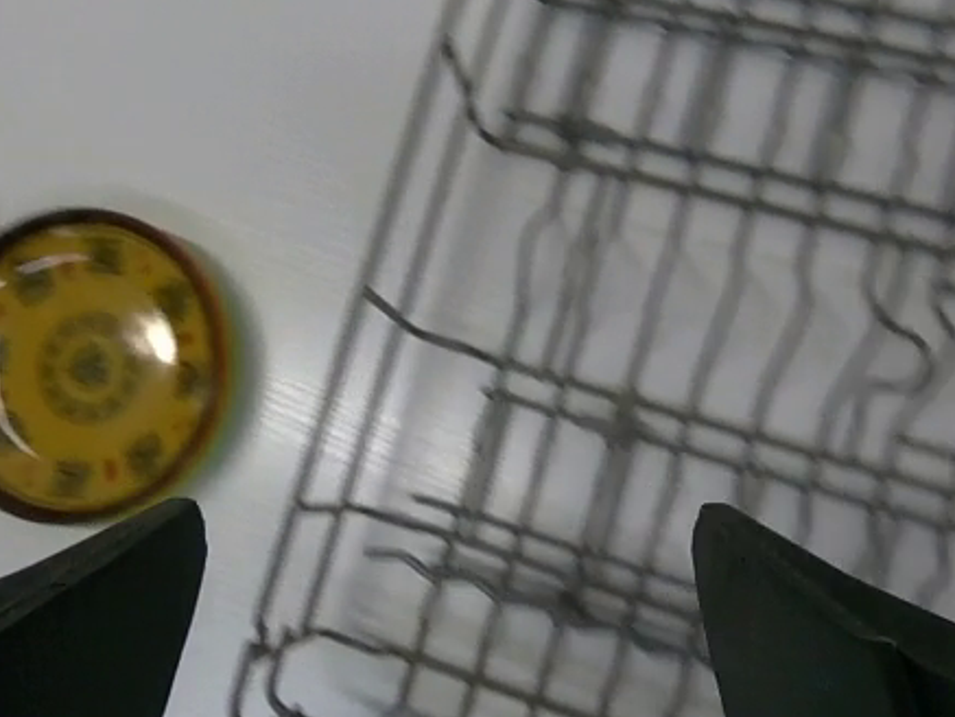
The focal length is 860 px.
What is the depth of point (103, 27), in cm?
44.6
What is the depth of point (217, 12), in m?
0.437
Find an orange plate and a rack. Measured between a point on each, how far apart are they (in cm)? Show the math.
Orange plate: pixel (81, 372), depth ≈ 41.3 cm
Rack: pixel (768, 219), depth ≈ 38.5 cm
Offset in the image plane ≈ 32.9 cm
Depth offset = 41.3 - 38.5 = 2.8 cm
Distance = √(offset in the image plane² + depth offset²) = √(32.9² + 2.8²) = 33.0 cm
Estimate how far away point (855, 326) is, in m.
0.374
